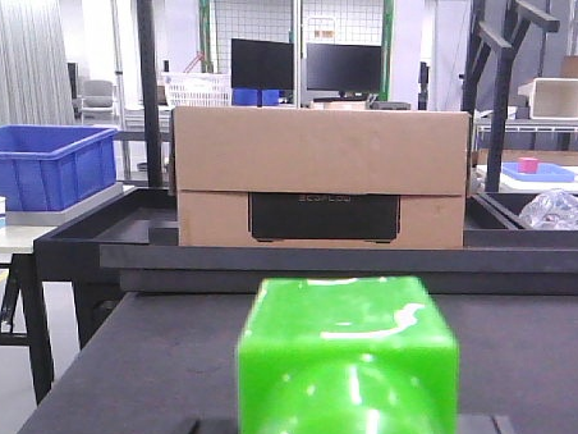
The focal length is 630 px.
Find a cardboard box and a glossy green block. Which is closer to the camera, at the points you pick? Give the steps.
Cardboard box: at (321, 174), depth ~ 95.4 cm
Glossy green block: at (347, 385), depth ~ 8.3 cm
Comparison: 8.3 < 95.4
Closer: glossy green block
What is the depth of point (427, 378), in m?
0.089
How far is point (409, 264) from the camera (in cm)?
98.0
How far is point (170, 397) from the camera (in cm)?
68.9
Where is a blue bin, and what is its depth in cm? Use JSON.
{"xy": [23, 168], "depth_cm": 139.1}
